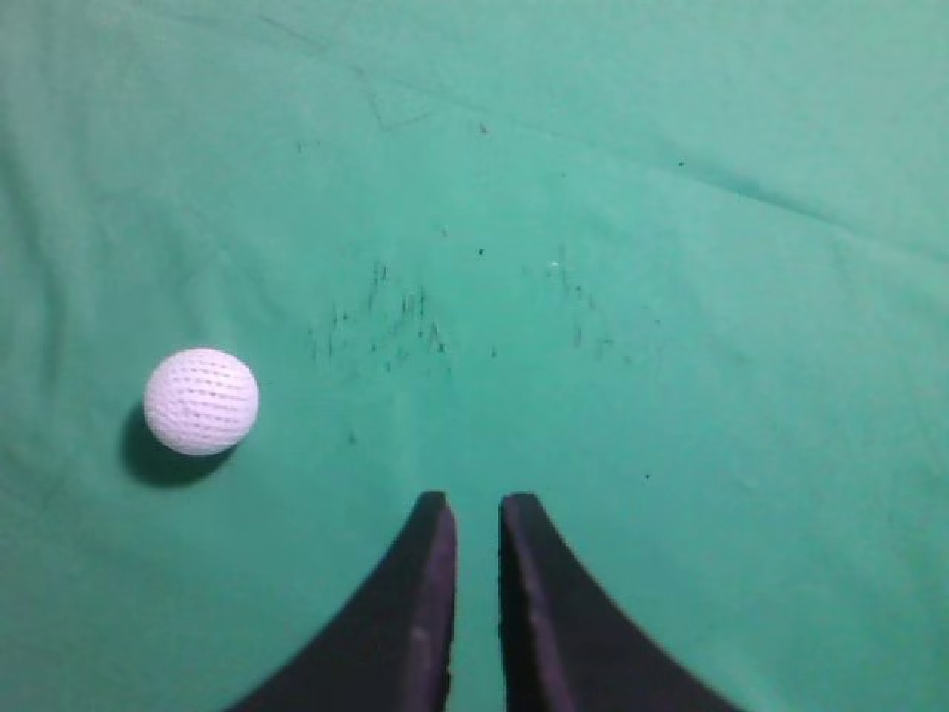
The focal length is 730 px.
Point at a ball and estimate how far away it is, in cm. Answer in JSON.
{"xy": [202, 396], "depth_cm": 25.8}
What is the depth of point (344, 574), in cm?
28.8
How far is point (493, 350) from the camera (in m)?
0.301
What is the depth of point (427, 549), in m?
0.094
